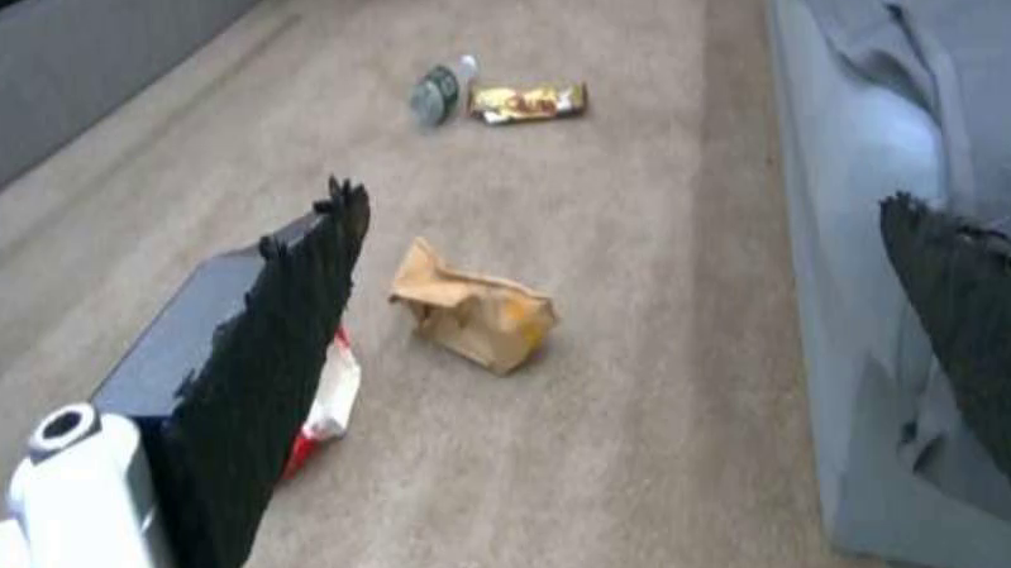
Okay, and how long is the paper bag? 17.5 centimeters
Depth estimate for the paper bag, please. 66.3 centimeters
